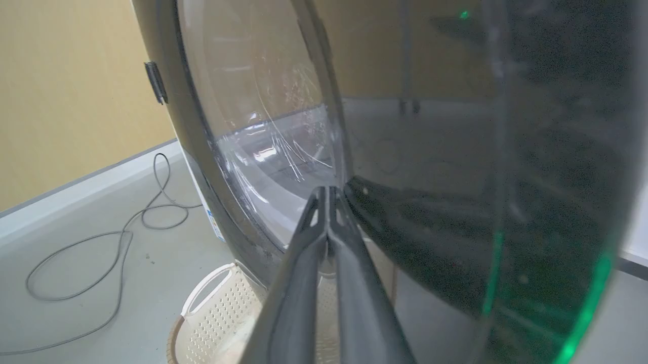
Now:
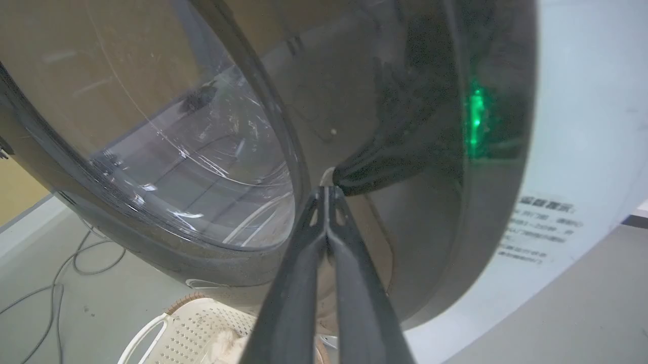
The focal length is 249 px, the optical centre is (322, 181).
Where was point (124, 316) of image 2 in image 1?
[180, 269]
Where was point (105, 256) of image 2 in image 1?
[169, 217]
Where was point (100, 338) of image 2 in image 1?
[156, 283]
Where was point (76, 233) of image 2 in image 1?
[147, 194]
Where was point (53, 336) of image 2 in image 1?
[116, 273]
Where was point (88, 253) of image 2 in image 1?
[155, 211]
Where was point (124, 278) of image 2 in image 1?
[184, 238]
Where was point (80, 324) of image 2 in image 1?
[140, 267]
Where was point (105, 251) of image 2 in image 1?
[169, 213]
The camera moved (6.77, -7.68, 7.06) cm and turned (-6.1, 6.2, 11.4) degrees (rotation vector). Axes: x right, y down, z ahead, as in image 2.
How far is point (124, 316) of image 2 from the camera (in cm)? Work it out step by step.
In image 1: (180, 269)
Lens distortion: too large to triangulate
Depth by eye ≈ 56.9 cm
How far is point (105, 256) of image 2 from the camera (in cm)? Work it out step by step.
In image 1: (169, 217)
Lens distortion: too large to triangulate
Depth by eye ≈ 69.7 cm
